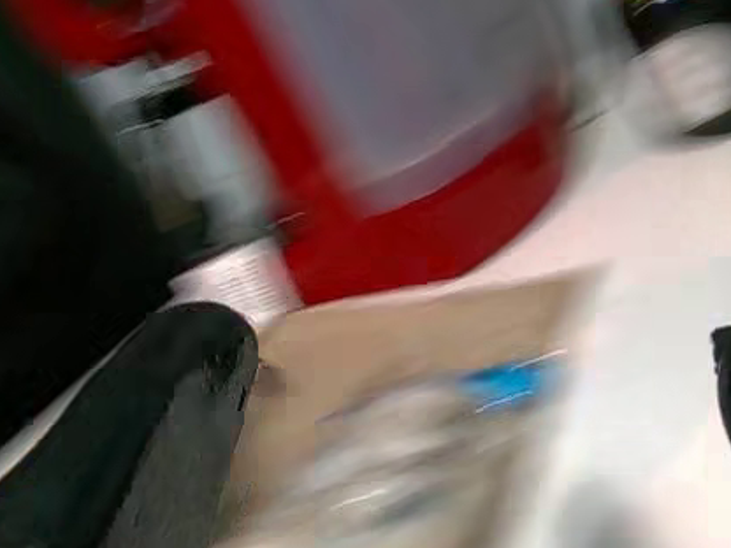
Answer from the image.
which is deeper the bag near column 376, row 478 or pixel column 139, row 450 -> the bag near column 376, row 478
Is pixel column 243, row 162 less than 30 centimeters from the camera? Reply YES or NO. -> NO
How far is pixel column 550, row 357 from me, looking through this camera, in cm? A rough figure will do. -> 30 centimeters
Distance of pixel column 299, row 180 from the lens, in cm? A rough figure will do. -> 40 centimeters
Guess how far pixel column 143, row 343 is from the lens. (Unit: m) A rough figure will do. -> 0.09 meters
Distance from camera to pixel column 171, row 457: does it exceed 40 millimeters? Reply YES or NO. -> YES
